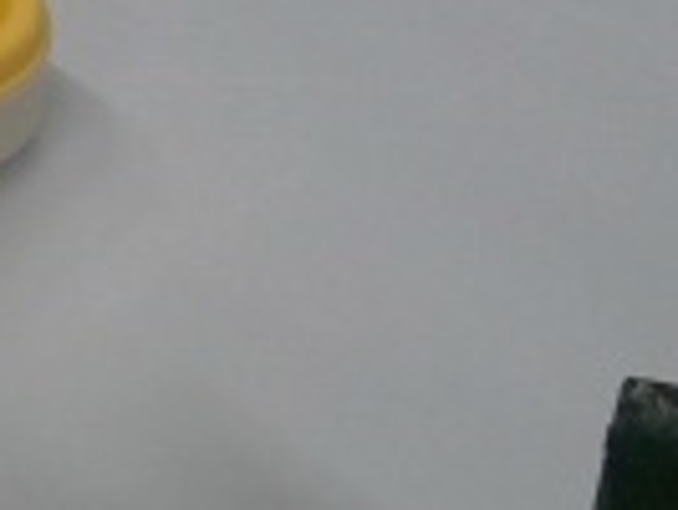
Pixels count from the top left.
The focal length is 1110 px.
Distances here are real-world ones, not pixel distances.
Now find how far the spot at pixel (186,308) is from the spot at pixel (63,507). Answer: 50 mm
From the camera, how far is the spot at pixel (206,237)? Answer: 229 mm
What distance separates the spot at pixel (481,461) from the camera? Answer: 213 mm
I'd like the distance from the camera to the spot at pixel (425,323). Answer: 231 mm
